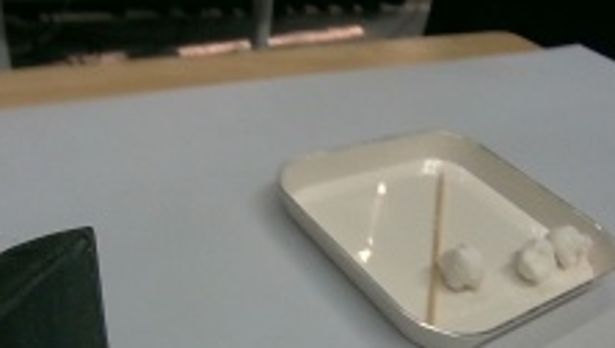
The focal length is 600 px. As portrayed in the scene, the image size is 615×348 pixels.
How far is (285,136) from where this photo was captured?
40.4 cm

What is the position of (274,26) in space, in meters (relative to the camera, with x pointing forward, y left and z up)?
(2.392, 0.123, 0.567)

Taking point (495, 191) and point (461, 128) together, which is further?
point (461, 128)

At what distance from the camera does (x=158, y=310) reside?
0.848 feet

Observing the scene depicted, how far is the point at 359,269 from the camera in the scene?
10.63 inches

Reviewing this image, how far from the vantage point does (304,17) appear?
2501 mm

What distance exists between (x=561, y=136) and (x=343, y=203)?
0.728 feet

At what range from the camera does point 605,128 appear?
491 millimetres

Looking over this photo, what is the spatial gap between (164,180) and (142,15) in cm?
201.0

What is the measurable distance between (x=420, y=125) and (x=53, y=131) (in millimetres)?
248

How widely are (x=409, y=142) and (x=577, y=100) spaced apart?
23.4 cm

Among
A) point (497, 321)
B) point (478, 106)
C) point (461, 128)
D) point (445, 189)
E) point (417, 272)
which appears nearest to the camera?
point (497, 321)

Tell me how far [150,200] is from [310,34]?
220.2cm

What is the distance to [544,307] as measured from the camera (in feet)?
0.903

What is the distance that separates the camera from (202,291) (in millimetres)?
272

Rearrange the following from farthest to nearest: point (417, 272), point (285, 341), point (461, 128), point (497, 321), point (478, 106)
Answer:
point (478, 106) > point (461, 128) > point (417, 272) > point (497, 321) > point (285, 341)

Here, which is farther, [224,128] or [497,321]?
[224,128]

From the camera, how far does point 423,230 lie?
1.084 feet

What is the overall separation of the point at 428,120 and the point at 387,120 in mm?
34

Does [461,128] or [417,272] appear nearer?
[417,272]

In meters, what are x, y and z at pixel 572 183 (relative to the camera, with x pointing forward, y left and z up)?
(0.405, -0.183, -0.007)

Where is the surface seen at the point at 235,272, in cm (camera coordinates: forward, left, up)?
(28.6, 3.4, -4.7)

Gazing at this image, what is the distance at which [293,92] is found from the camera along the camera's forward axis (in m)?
0.463
